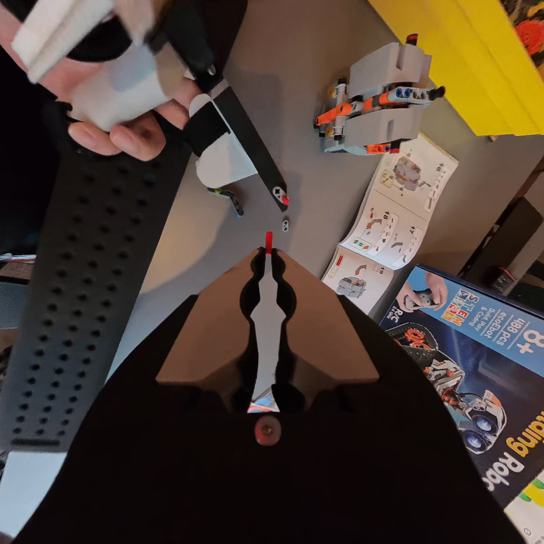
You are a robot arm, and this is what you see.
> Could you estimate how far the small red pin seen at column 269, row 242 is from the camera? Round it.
Looks like 6 in.
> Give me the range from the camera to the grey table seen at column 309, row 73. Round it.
It's roughly 10 in from the lens.
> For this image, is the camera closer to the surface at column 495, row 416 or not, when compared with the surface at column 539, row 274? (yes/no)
Yes
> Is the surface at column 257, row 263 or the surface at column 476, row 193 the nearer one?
Pretty sure it's the surface at column 257, row 263.
